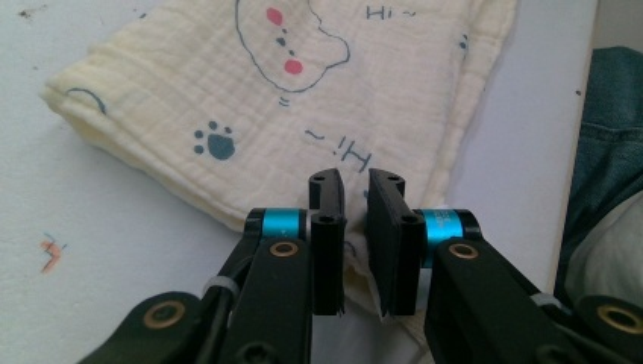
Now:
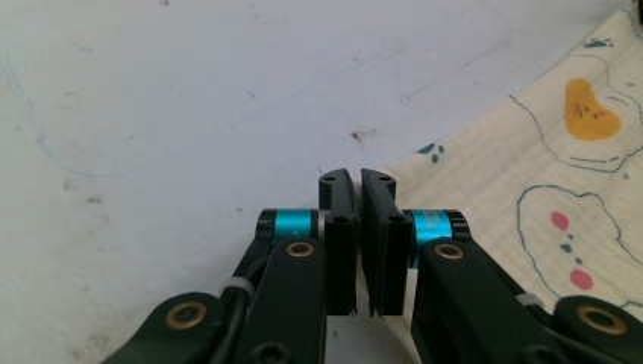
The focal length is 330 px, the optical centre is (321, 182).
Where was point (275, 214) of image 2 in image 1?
on the gripper
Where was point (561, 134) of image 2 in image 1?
out of view
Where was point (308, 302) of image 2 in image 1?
on the gripper
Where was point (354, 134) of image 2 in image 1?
[22, 12]
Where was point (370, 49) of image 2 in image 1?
out of view
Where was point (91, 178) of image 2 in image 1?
out of view
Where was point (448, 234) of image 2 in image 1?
on the gripper
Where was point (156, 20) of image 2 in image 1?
out of view
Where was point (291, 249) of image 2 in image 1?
on the gripper
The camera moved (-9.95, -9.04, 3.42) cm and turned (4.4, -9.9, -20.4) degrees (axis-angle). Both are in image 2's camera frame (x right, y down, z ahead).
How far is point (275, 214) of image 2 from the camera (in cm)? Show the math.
Same point in image 1: it moves with the camera, so can't triangulate
Depth by eye: about 8.6 cm
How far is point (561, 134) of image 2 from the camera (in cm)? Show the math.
Same point in image 1: out of view, so can't triangulate
Depth by eye: about 17.2 cm
